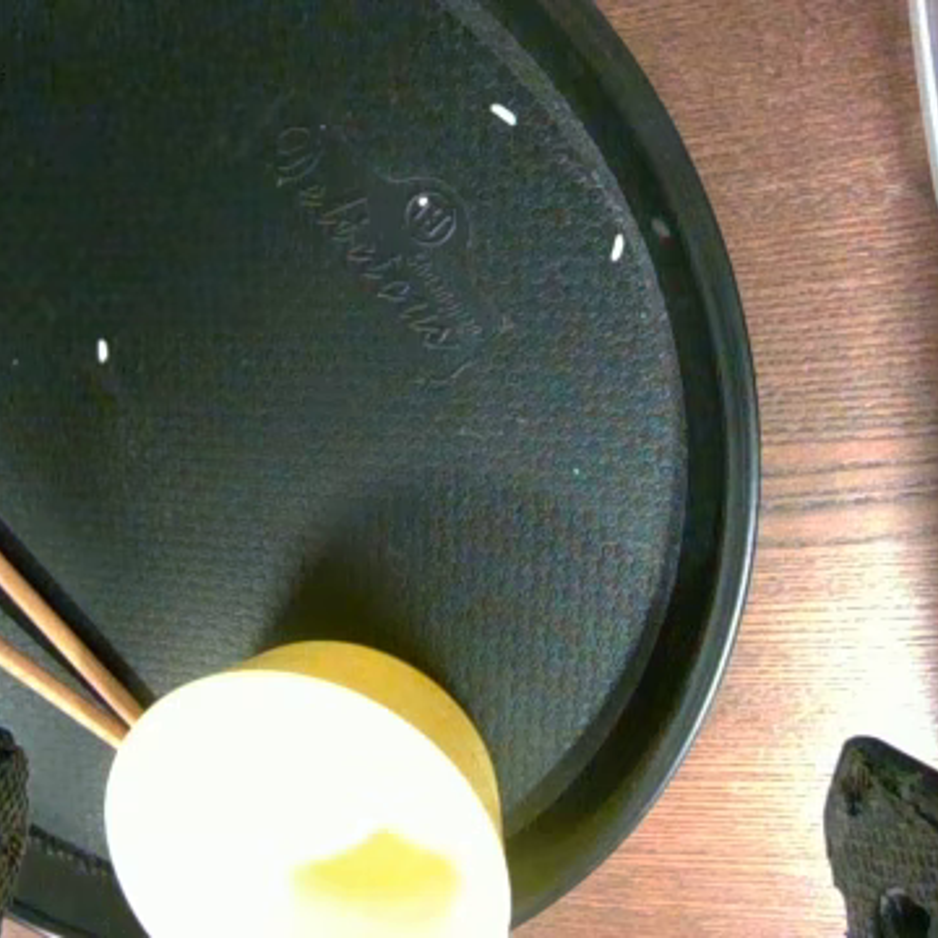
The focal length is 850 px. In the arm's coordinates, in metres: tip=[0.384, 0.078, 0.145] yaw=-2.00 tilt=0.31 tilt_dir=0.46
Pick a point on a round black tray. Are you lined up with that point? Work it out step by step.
Round black tray: pixel (254, 269)
Spot straight below the gripper: (555, 472)
Gap right in the picture ~ -0.088 m
Gap up in the picture ~ 0.054 m
Picture right, in the arm's axes = (cos(yaw), sin(yaw)) = (cos(-2.00), sin(-2.00)) = (-0.416, -0.909)
Picture up, in the arm's axes = (-sin(yaw), cos(yaw)) = (0.909, -0.416)
Move = gap right * picture right + gap up * picture up = -0.088 * (-0.416, -0.909) + 0.054 * (0.909, -0.416) = (0.086, 0.058) m
New position = tip + move = (0.384, 0.078) + (0.086, 0.058) = (0.470, 0.136) m
Length of the move = sqrt(0.086**2 + 0.058**2) = 0.104 m
Lined up (within 0.02 m)? 0.104 >= 0.02, so no
